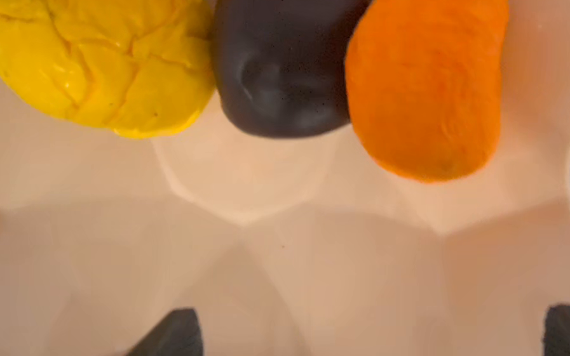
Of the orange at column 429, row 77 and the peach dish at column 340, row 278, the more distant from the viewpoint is the peach dish.
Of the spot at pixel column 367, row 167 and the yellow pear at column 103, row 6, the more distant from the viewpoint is the spot at pixel column 367, row 167.
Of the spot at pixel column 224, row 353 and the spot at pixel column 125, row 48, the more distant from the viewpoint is the spot at pixel column 224, row 353.
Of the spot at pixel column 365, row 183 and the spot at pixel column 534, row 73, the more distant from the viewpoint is the spot at pixel column 365, row 183.
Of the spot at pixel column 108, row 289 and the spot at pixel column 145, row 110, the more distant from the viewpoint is the spot at pixel column 108, row 289.
